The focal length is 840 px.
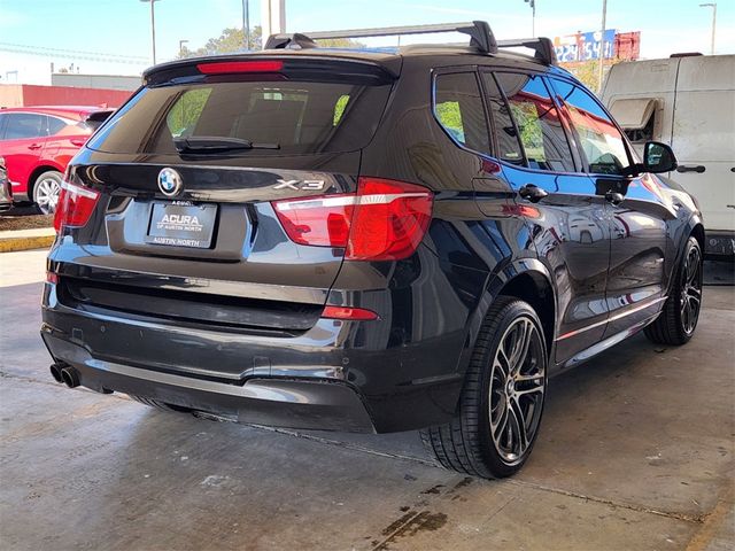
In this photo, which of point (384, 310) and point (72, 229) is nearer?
point (384, 310)

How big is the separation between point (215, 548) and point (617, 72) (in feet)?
23.7

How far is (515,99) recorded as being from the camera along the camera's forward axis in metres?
3.68

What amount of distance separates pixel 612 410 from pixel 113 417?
2.48 m

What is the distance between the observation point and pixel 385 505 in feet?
10.2

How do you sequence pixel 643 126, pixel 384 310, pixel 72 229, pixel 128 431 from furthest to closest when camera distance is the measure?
pixel 643 126
pixel 128 431
pixel 72 229
pixel 384 310

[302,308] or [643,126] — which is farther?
[643,126]

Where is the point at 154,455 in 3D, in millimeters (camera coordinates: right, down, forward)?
(-914, 771, 3609)

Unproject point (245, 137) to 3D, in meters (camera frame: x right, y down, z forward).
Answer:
(-0.44, -0.49, 2.99)

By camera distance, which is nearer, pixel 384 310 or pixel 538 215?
pixel 384 310

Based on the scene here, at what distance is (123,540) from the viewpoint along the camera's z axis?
9.36 feet

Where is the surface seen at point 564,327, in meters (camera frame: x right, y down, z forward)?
(0.89, 0.24, 3.82)

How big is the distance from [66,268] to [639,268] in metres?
3.02

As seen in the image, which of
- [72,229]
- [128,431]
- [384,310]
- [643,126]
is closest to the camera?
[384,310]

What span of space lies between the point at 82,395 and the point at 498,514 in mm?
2430

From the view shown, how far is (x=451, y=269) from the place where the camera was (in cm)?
290

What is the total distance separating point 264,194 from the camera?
9.03 ft

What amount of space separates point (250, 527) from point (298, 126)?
4.63ft

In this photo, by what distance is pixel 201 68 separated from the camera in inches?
128

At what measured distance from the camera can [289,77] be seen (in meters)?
3.05

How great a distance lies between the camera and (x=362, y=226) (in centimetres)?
269

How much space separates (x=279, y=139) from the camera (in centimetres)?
293

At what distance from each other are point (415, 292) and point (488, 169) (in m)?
0.72
